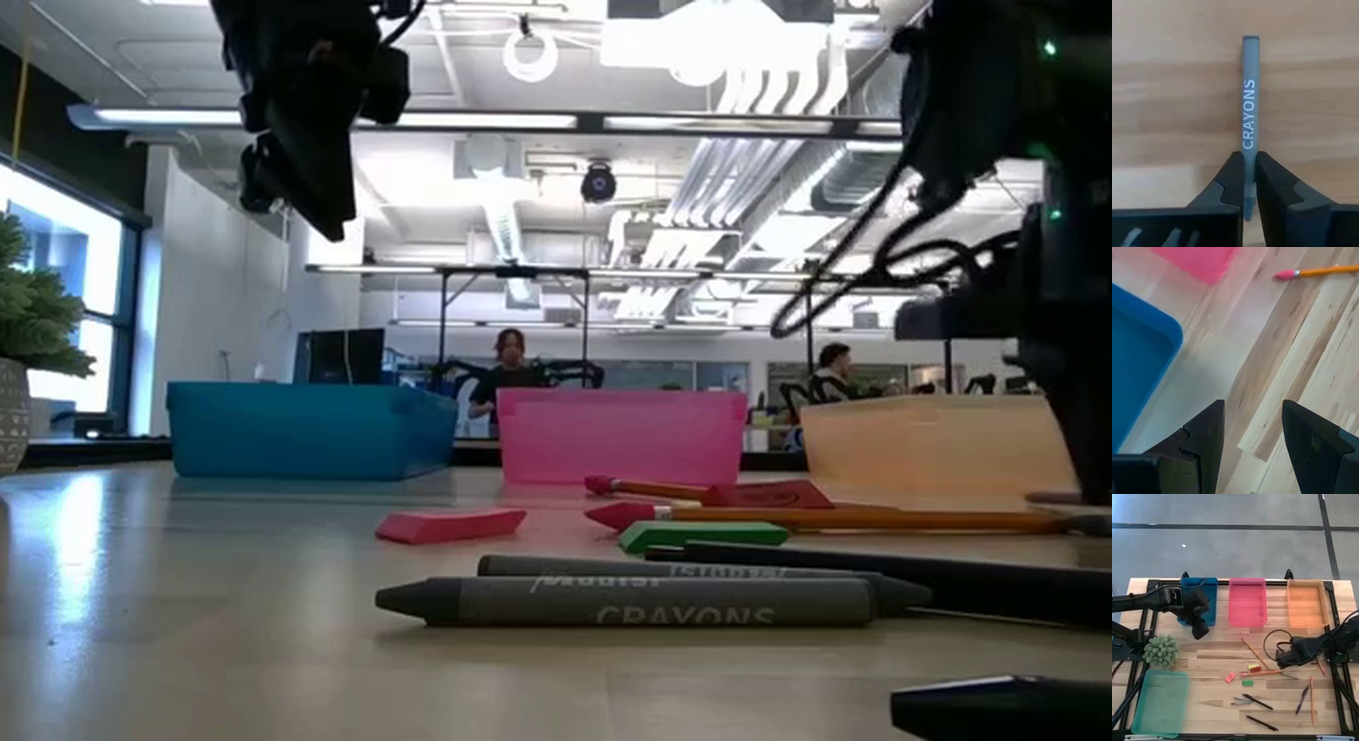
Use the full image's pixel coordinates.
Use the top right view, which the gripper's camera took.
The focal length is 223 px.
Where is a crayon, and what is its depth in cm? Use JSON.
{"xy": [1249, 109], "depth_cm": 10.1}
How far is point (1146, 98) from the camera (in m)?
0.109
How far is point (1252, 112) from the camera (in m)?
0.101
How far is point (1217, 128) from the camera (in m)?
0.113
